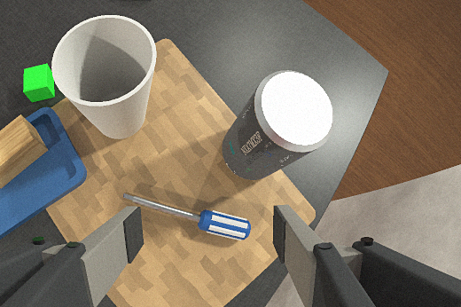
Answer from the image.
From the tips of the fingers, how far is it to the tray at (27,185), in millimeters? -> 222
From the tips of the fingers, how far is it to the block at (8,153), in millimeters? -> 207
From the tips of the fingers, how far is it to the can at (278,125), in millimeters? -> 88
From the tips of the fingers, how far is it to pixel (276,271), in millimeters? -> 180
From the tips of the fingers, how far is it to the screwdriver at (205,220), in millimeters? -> 124
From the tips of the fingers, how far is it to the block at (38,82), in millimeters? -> 242
